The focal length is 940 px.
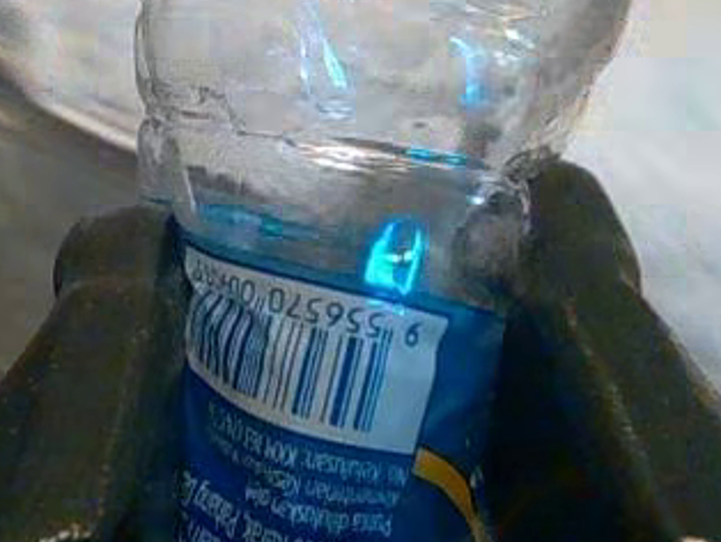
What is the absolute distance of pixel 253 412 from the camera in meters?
0.074

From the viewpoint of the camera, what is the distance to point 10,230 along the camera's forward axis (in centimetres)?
61.2

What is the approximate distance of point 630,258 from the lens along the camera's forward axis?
8.1 cm

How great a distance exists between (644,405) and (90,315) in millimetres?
39

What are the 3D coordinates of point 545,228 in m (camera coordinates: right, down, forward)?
(0.015, -0.004, 0.082)

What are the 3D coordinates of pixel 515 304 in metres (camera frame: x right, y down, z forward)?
(0.012, 0.002, 0.077)

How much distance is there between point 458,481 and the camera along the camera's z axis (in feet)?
0.255

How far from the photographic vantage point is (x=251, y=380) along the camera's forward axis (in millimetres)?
74

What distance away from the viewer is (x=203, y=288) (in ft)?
0.251

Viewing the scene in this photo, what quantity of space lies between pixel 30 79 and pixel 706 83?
0.404 m

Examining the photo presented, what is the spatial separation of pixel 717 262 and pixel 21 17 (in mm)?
422

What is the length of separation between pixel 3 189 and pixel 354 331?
577mm

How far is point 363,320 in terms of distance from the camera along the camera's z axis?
0.237 feet

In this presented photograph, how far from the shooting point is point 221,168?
8.5cm
